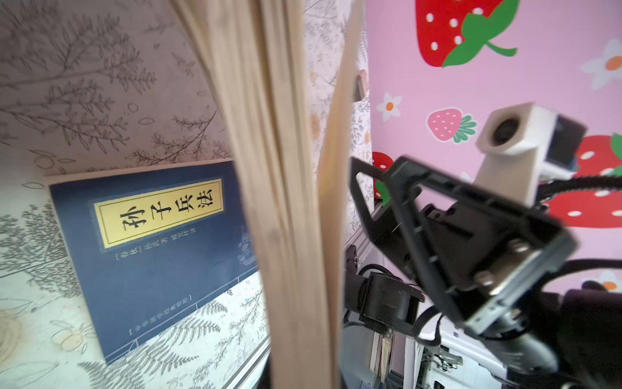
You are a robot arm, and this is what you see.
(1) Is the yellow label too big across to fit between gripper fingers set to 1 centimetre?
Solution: yes
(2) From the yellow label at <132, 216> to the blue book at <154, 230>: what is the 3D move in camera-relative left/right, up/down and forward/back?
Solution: right: 0.8 centimetres, down: 1.1 centimetres, forward: 1.2 centimetres
